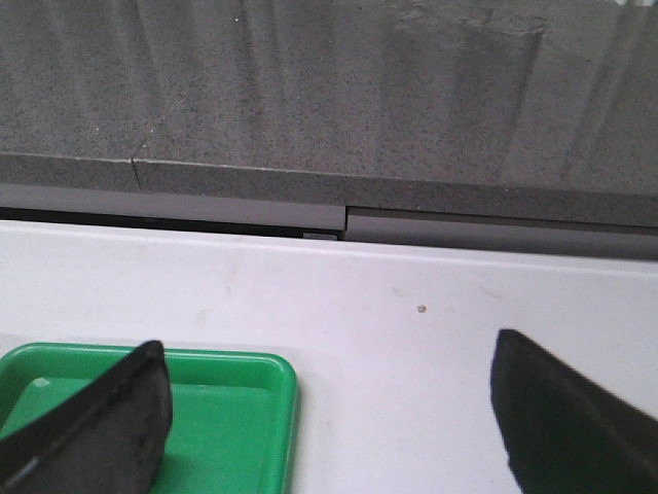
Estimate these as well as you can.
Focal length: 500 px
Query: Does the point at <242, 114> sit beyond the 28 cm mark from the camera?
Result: Yes
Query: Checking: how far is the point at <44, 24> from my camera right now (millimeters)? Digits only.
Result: 801
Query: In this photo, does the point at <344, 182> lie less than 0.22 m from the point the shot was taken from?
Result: No
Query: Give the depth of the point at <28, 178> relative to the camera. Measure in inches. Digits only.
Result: 21.6
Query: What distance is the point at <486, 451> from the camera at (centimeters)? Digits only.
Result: 40.2
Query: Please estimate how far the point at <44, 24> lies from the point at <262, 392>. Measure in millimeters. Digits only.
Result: 707
